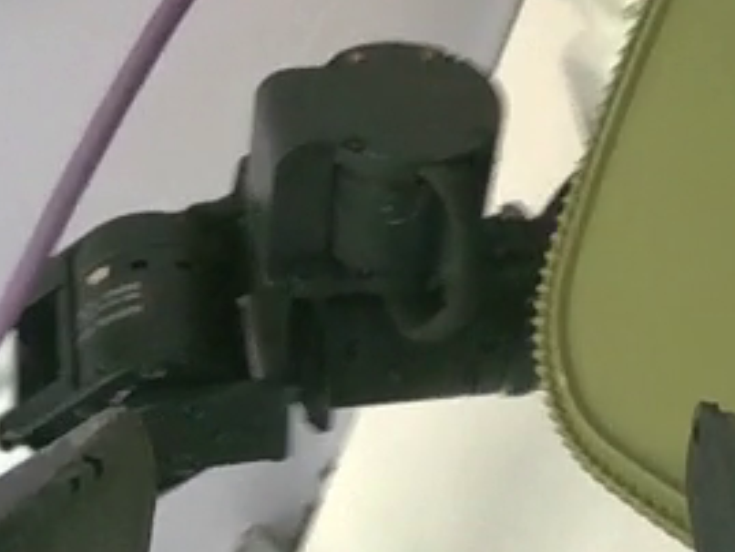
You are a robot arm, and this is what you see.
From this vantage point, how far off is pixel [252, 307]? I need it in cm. 35.4 centimetres
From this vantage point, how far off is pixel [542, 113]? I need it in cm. 82.7 centimetres
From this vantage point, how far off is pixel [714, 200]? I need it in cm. 25.1 centimetres
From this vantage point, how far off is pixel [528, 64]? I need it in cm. 86.0 centimetres
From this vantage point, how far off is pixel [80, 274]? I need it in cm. 37.8 centimetres
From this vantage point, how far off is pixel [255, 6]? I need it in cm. 87.8 centimetres
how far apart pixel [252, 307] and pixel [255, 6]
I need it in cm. 56.6 centimetres
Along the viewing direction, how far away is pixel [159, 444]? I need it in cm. 35.0 centimetres
